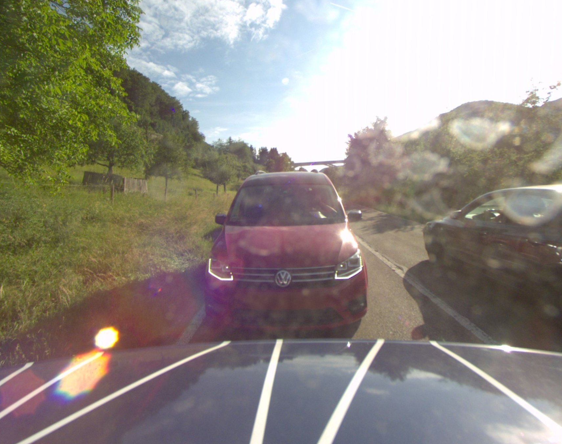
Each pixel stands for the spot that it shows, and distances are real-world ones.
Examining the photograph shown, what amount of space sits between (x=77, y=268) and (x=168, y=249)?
2.40 meters

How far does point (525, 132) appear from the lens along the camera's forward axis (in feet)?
54.5

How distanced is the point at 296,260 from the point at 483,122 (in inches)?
812

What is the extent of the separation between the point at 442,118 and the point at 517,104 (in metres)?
5.02

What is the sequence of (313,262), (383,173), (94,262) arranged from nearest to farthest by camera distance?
(313,262) < (94,262) < (383,173)

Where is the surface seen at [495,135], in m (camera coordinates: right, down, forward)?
(12.61, -5.11, 17.18)

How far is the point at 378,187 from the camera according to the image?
25.4 metres

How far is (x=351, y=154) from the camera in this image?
31512 mm

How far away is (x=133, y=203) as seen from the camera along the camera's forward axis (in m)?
11.7

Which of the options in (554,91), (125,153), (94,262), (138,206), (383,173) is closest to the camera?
(94,262)

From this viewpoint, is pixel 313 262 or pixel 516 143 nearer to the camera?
pixel 313 262

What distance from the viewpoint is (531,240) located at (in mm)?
3347

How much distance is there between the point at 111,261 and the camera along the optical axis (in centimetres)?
590

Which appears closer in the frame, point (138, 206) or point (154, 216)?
point (154, 216)

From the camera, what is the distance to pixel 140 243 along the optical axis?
7861mm

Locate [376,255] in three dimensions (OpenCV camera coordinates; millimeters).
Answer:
(2210, 756, 7092)

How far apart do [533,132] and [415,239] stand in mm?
16008

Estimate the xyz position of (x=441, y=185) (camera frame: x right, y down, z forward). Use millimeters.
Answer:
(7920, -1846, 14652)

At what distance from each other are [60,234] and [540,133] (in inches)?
915

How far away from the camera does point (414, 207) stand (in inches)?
632

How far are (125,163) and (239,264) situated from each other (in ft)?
46.8

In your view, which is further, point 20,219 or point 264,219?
point 20,219

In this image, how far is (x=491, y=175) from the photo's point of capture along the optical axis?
9.80 m
